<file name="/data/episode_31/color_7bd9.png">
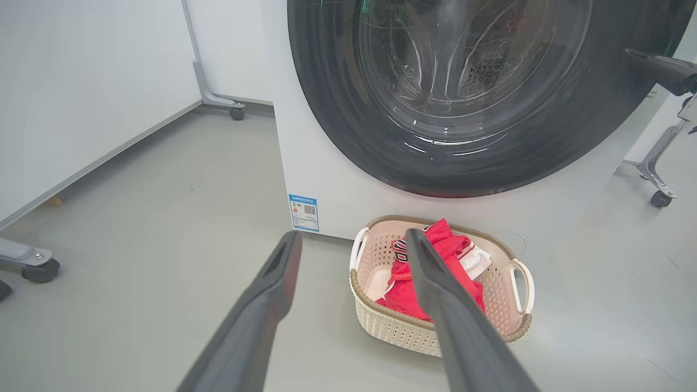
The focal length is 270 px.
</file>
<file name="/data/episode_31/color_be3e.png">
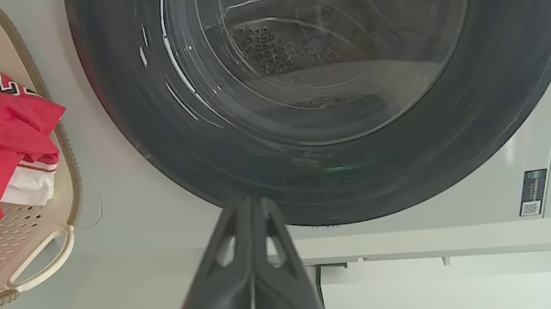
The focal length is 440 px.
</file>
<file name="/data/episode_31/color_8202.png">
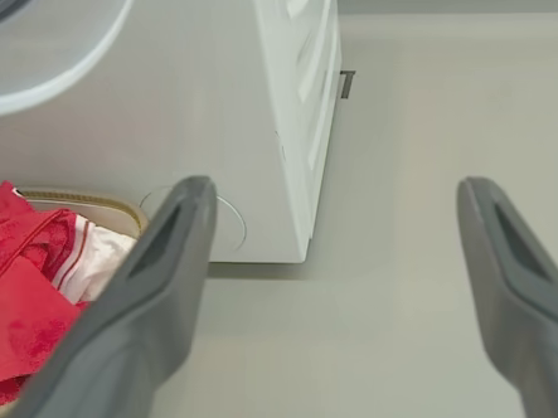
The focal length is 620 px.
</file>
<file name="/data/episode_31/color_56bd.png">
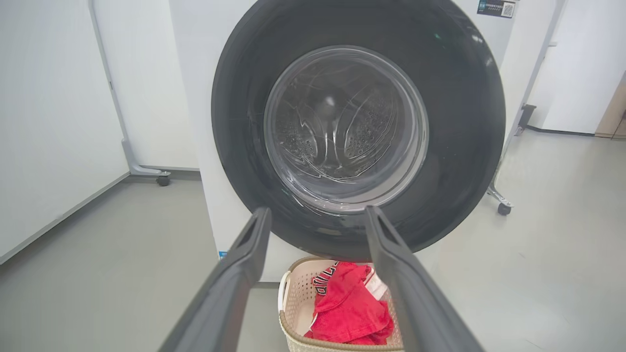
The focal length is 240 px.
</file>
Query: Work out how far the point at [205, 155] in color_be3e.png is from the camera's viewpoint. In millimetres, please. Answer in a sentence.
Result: Along the camera's viewing axis, the point at [205, 155] in color_be3e.png is 424 mm out.
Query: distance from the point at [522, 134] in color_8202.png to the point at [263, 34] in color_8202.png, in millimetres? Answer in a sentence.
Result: In the real scene, the point at [522, 134] in color_8202.png and the point at [263, 34] in color_8202.png are separated by 486 mm, point to point.
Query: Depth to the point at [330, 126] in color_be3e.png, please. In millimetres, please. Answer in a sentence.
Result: From where the picture was taken, the point at [330, 126] in color_be3e.png is about 431 mm away.
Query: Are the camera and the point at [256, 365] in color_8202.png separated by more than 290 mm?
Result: yes
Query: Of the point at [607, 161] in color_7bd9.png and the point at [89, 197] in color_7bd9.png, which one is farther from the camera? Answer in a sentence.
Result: From the camera's viewpoint, the farther of the point at [89, 197] in color_7bd9.png and the point at [607, 161] in color_7bd9.png is the point at [89, 197] in color_7bd9.png.
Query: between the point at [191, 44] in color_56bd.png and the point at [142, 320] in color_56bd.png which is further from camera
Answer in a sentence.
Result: Measured from the camera, the farther of the point at [191, 44] in color_56bd.png and the point at [142, 320] in color_56bd.png is the point at [142, 320] in color_56bd.png.
